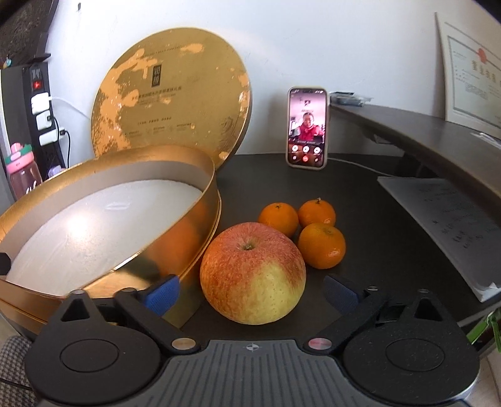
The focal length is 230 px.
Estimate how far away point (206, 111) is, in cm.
37.2
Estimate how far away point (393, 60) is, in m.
0.392
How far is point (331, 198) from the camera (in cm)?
34.1
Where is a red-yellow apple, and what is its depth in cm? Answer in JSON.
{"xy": [253, 270], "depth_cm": 14.7}
